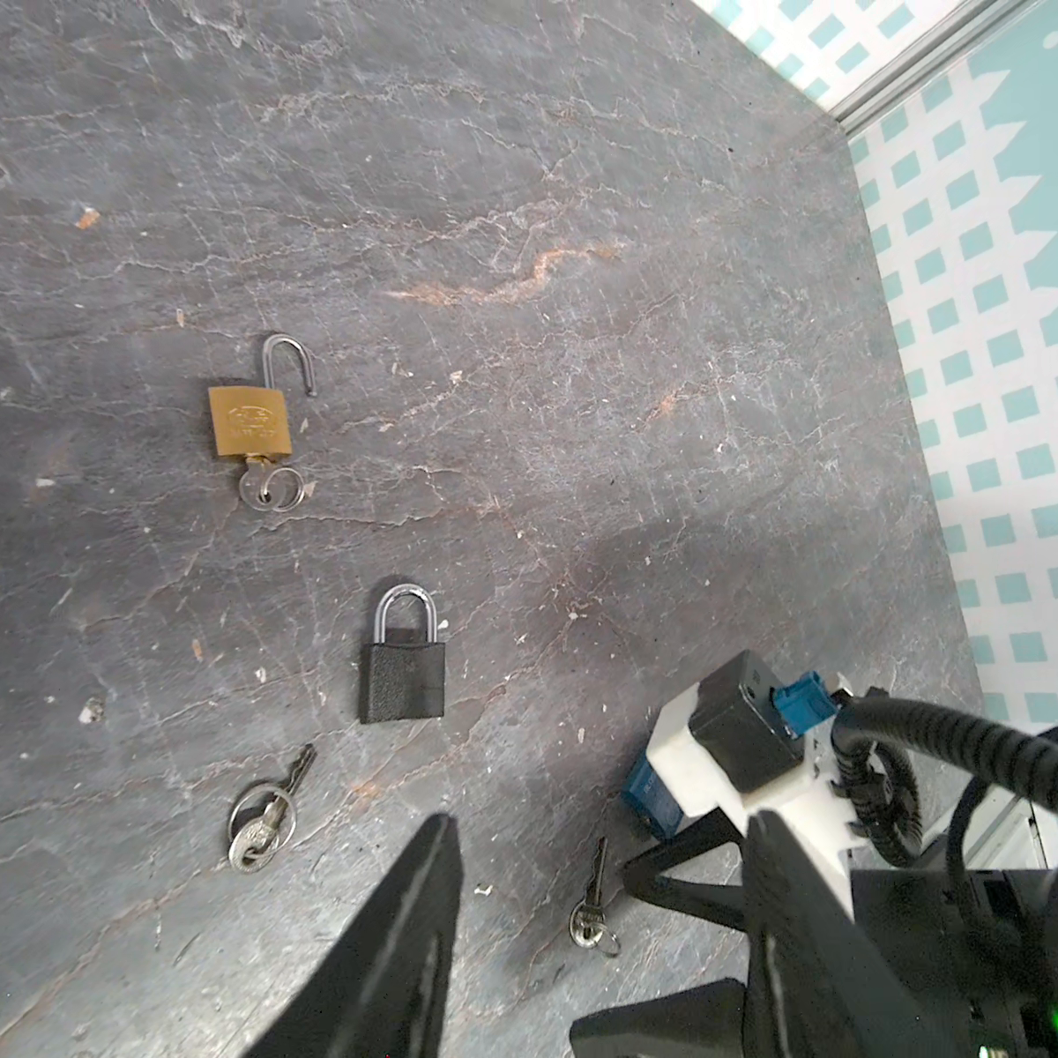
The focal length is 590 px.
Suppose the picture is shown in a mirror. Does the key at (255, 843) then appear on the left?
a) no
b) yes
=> a
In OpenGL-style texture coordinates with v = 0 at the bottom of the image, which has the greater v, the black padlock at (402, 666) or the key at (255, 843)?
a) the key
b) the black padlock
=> b
